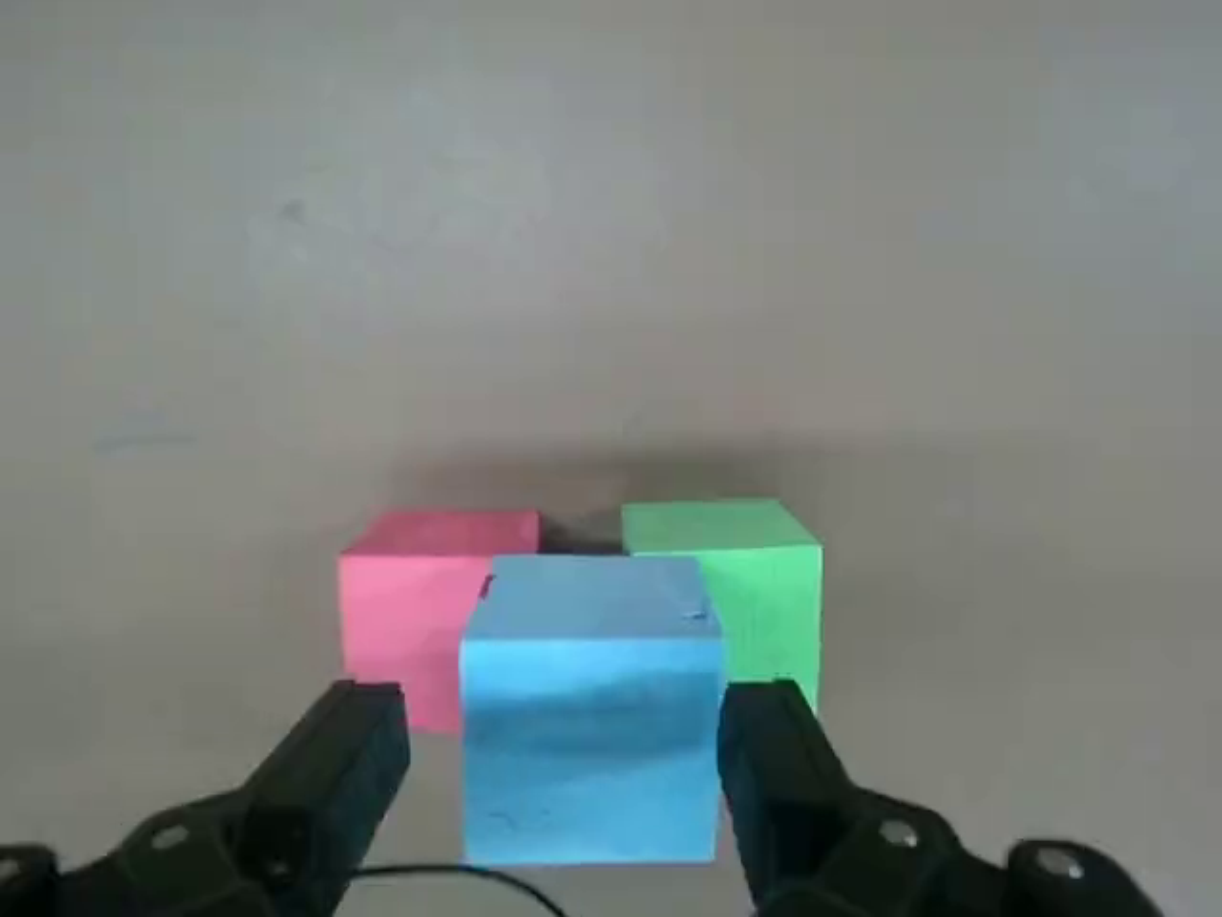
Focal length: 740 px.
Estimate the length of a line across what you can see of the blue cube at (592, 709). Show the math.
Real span ~ 7.8 cm
Edge pixels: (592, 558), (592, 862)
Apparent span = 862 - 558 = 304 px
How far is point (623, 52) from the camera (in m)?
0.254
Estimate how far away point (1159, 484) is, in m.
0.296
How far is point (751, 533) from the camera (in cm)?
24.1
